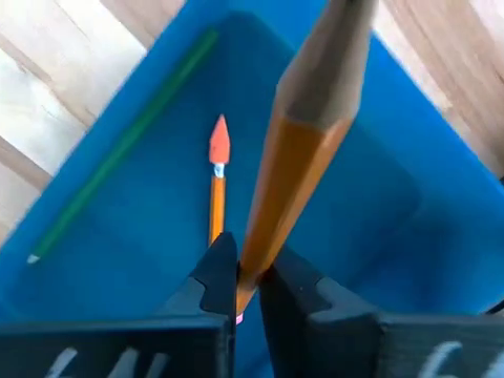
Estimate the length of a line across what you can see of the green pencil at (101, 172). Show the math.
True size ≈ 17.1 cm
Opposite edges: (30, 262), (216, 30)
Size in pixels = sqrt((216 - 30)^2 + (262 - 30)^2) = 297 px
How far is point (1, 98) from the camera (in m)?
0.173
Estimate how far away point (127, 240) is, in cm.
20.7
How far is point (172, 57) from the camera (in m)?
0.167
